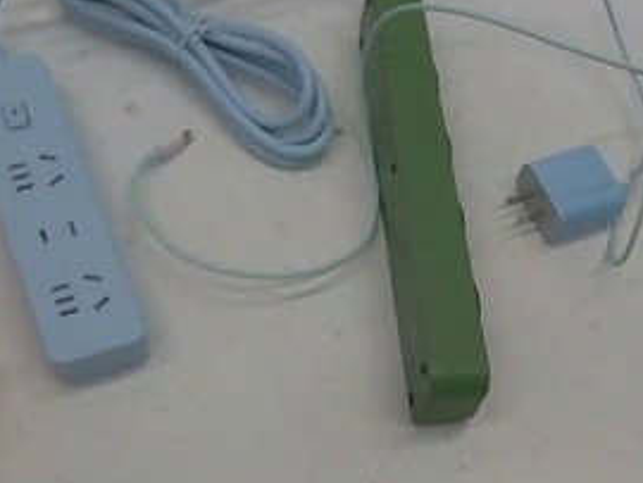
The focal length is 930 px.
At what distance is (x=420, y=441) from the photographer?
0.424m

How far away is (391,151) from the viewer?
468 millimetres

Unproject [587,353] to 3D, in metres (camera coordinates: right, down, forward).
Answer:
(0.135, 0.056, 0.456)

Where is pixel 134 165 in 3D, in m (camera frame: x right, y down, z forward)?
(-0.093, -0.037, 0.498)

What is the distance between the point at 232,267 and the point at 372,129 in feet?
0.347

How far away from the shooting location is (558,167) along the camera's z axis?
485mm

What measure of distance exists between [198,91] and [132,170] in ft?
0.205

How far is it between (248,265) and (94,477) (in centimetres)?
12.7

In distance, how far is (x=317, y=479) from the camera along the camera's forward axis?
1.347ft

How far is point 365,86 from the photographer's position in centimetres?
51.8

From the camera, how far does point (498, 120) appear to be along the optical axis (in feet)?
1.762

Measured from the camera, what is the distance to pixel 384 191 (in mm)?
478

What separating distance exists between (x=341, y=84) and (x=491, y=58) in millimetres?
95

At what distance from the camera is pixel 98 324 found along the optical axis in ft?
1.368

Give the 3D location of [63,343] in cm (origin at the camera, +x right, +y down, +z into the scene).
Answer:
(-10.9, 4.5, 41.0)

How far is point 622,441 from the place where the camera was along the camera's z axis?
0.430m

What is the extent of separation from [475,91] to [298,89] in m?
0.106

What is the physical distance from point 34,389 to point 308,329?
125 mm
